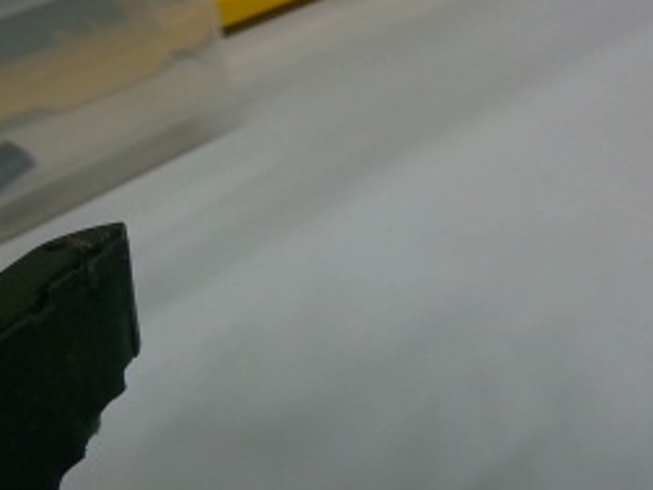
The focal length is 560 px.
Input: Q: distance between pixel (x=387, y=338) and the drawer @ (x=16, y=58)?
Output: About 0.14 meters apart.
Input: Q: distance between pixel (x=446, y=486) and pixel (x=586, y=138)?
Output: About 0.16 meters apart.
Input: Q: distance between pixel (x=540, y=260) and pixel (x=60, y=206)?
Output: About 0.19 meters apart.
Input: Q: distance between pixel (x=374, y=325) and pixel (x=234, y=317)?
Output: About 0.05 meters apart.
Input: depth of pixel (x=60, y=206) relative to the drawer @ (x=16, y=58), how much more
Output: Looks like 0.06 meters.
